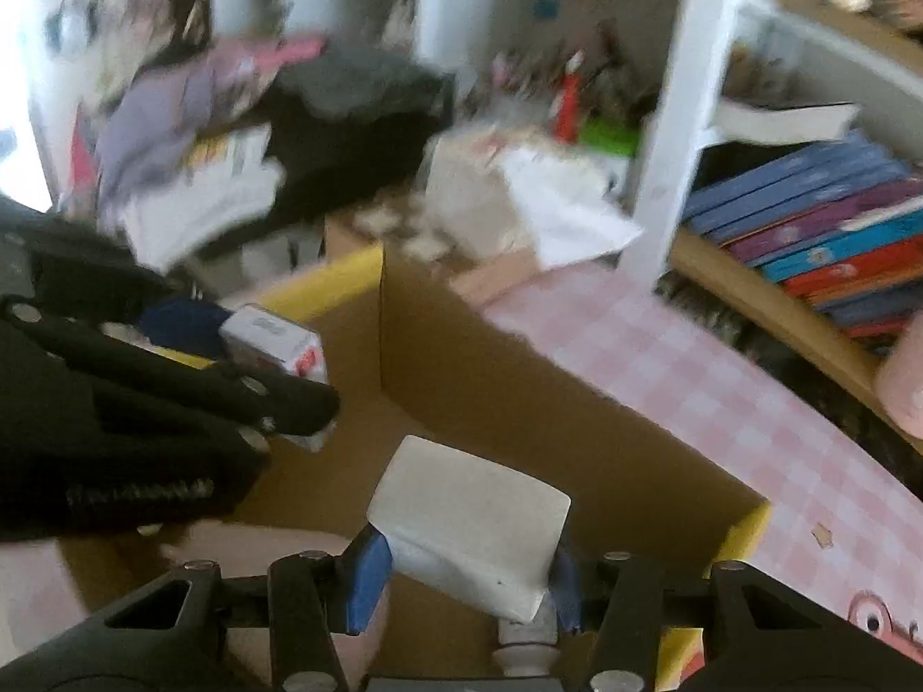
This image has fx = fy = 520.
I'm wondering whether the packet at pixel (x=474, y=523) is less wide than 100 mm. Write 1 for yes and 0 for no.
1
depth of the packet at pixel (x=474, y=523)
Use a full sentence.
Along the camera's viewing axis, the packet at pixel (x=474, y=523) is 4.9 in out.
